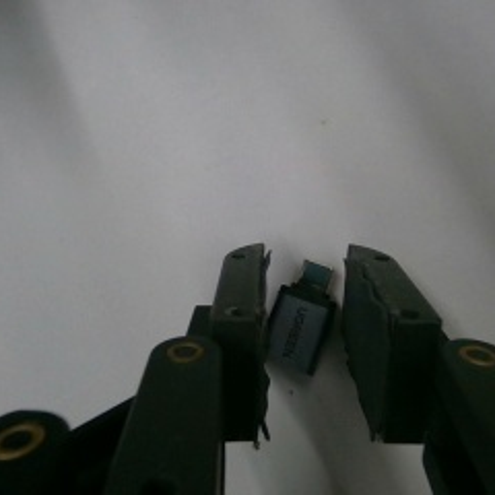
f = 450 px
how wide is the small adapter at <302, 314>, more than 3 cm? Format: JSON
=> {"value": false}
